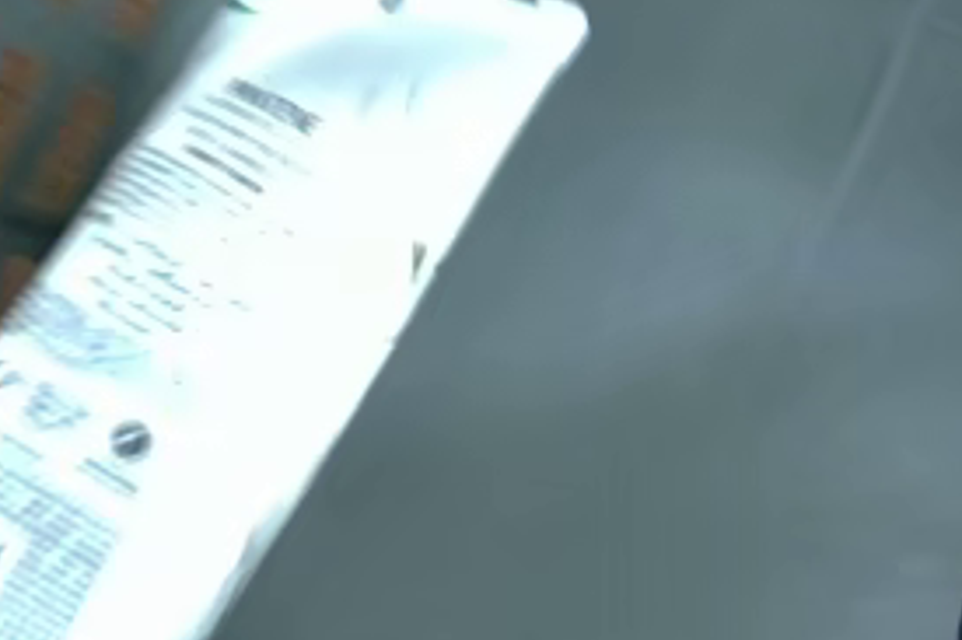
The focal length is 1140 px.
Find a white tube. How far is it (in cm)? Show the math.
Location: (173, 372)
Edges: (19, 301), (304, 485)
Size in pixels = √((304 − 19)² + (485 − 301)²) = 339 px
True size ≈ 6.1 cm
Depth = focal length × true size ÷ size in pixels = 1140 × 6.1 ÷ 339 = 20.5 cm
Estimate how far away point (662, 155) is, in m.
0.216
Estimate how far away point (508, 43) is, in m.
0.206
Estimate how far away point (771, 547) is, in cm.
20.4
